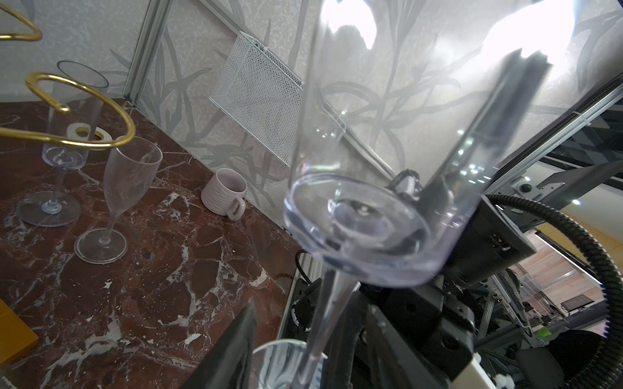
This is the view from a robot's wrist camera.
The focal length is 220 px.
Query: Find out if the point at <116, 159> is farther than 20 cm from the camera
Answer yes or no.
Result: Yes.
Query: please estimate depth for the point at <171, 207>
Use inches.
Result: The z-distance from the camera to the point at <171, 207> is 20.6 in.
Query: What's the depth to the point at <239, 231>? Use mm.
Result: The point at <239, 231> sits 614 mm from the camera.
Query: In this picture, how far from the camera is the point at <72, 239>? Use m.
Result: The range from the camera to the point at <72, 239> is 0.362 m.
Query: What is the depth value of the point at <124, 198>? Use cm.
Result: In this image, the depth of the point at <124, 198> is roughly 31.6 cm.
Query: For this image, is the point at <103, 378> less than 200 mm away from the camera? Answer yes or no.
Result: No.
